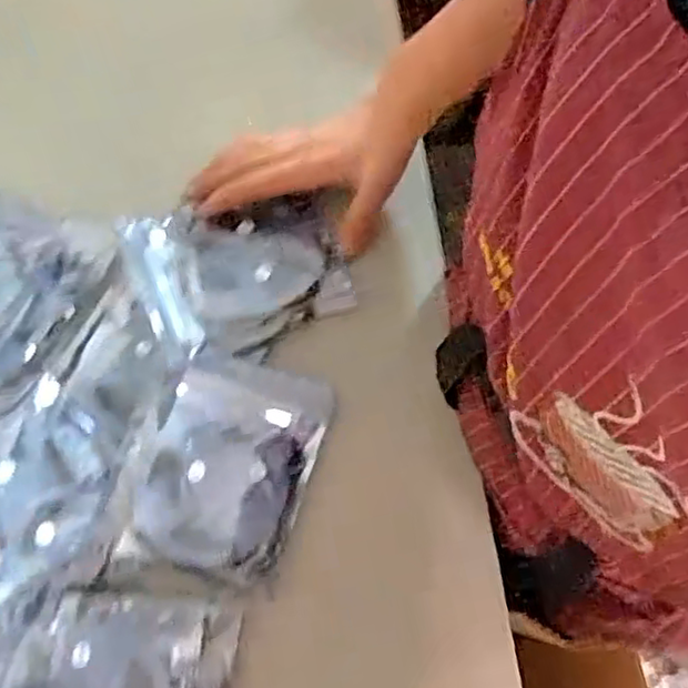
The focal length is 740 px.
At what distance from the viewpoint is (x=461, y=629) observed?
497 mm

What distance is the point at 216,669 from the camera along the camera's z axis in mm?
456

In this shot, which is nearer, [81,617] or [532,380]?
[532,380]

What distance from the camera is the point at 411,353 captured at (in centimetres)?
53.3

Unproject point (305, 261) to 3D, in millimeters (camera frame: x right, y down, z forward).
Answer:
(-28, -61, 547)

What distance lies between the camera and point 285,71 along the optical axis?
0.91 meters

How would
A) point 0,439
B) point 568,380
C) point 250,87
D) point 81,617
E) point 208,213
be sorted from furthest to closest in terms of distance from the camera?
1. point 250,87
2. point 208,213
3. point 0,439
4. point 81,617
5. point 568,380

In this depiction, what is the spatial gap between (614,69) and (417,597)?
375mm

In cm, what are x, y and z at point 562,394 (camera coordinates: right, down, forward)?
(9.2, 2.1, 31.3)

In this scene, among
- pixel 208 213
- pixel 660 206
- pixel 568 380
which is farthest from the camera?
pixel 208 213

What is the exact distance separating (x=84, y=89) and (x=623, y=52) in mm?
730

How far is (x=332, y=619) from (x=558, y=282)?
30.3cm

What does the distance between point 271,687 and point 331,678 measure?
0.04 meters

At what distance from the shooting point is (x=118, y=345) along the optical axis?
53.4 cm

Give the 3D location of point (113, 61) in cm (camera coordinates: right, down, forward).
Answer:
(-25.6, -31.4, 82.8)

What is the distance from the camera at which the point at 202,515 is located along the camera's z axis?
1.580ft

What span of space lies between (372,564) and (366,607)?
28 millimetres

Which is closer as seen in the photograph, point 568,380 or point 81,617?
point 568,380

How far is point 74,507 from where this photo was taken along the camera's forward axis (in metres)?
0.48

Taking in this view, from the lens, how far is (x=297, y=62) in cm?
91.5

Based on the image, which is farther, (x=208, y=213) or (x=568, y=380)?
(x=208, y=213)

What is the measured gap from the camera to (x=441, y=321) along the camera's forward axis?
0.54 meters

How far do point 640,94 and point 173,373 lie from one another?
363 mm
